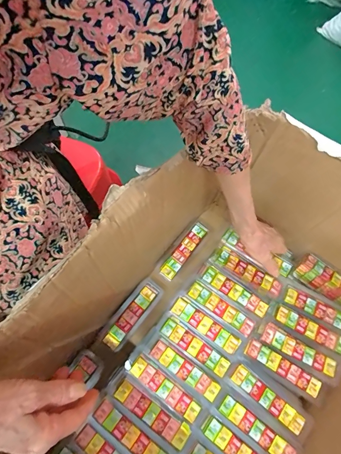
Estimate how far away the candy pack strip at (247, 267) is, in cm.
53.9
